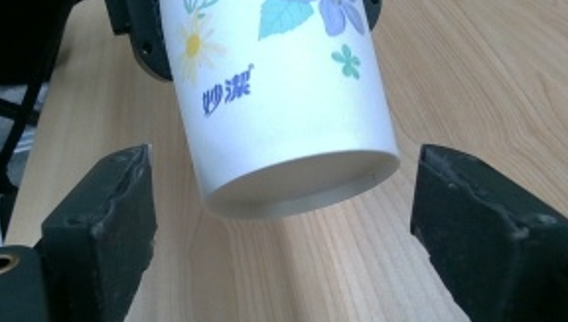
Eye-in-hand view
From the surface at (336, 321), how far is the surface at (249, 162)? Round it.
13 cm
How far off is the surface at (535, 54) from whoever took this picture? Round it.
That's 30 cm.
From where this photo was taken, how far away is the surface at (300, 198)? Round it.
I'd estimate 13 cm.
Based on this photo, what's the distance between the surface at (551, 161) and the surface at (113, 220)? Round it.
Best guess: 25 cm.
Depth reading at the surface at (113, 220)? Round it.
I'd say 7 cm.
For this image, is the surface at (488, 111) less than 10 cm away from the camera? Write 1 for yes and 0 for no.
0
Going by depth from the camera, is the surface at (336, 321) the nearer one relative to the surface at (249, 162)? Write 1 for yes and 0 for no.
0
